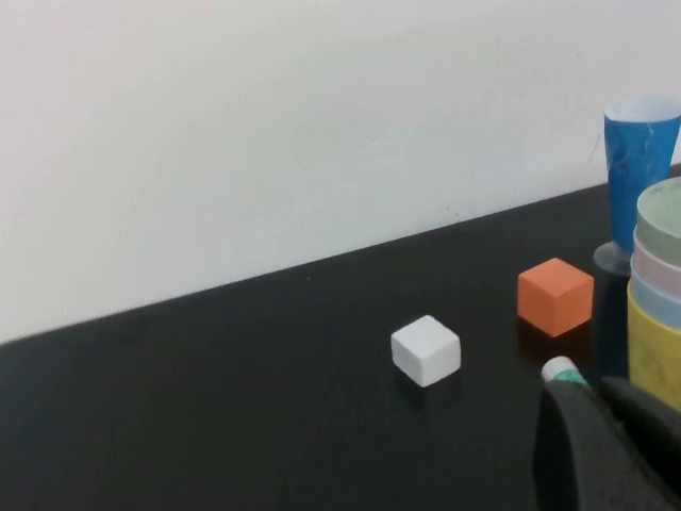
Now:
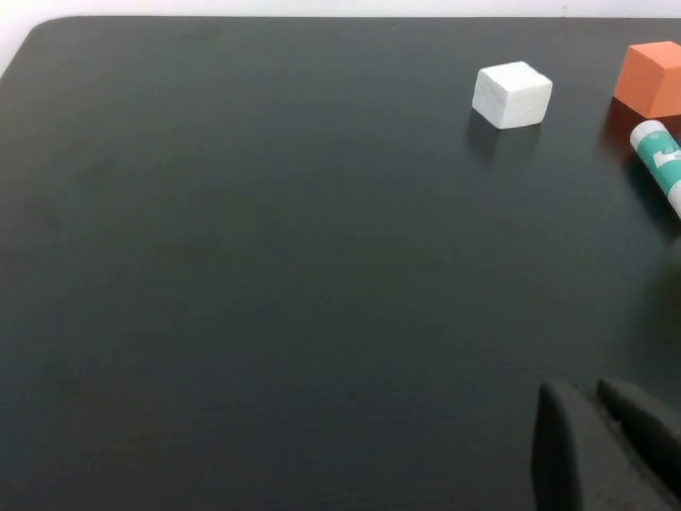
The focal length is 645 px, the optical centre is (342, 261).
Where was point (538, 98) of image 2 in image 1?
[450, 353]
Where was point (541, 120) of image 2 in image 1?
[458, 367]
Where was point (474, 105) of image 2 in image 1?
[395, 363]
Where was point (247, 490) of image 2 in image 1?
out of view
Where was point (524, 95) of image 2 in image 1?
[436, 356]
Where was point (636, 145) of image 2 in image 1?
[549, 384]
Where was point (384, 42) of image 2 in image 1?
[302, 298]
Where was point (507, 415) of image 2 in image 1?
out of view
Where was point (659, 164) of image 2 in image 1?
hidden
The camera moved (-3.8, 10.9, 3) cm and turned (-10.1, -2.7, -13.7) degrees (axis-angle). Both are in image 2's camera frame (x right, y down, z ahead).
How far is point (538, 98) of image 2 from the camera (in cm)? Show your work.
Same point in image 1: (450, 353)
Lens distortion: small
Without the rotation = (450, 353) rotated by (10.1, 2.7, 13.7) degrees = (468, 266)
Parallax in y = 266 - 98 = 168 px
Pixels from centre = 266 - 261 = 5 px
Depth = (focal length * move down - pixels from centre * move ahead) / parallax = (645 * 10.9 - 5 * 3) / 168 = (7030.5 - 15) / 168 = 7015.5 / 168 = 41.8 cm
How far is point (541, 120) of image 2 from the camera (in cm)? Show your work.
Same point in image 1: (458, 367)
Lens distortion: small
Without the rotation = (458, 367) rotated by (10.1, 2.7, 13.7) degrees = (472, 282)
Parallax in y = 282 - 120 = 162 px
Pixels from centre = 282 - 261 = 21 px
Depth = (focal length * move down - pixels from centre * move ahead) / parallax = (645 * 10.9 - 21 * 3) / 162 = (7030.5 - 63) / 162 = 6967.5 / 162 = 43.0 cm
